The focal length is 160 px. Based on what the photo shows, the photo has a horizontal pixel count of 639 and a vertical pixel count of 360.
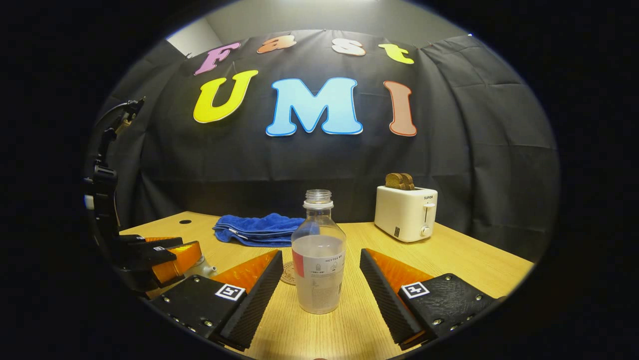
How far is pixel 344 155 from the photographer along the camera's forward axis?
1.683 ft

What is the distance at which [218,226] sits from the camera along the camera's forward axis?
0.381m

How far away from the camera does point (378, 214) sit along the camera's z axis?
47.8cm

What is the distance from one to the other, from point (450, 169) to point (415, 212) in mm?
414

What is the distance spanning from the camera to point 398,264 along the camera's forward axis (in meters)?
0.101

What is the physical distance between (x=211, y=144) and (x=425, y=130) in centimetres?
85.8

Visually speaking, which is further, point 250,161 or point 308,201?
point 250,161

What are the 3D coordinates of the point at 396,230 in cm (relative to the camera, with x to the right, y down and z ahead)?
(20.0, 13.7, 37.2)

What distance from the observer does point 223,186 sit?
1.761ft

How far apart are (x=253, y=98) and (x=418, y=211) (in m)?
0.683

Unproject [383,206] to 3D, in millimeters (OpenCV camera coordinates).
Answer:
(192, 77, 450)

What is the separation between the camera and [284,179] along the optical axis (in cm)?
52.4

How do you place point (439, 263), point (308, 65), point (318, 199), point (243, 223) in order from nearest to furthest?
point (318, 199)
point (439, 263)
point (243, 223)
point (308, 65)

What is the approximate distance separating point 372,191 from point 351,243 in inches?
9.01

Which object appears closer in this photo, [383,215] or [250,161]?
[383,215]

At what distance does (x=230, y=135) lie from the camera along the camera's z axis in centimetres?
51.0

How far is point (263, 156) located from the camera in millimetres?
517
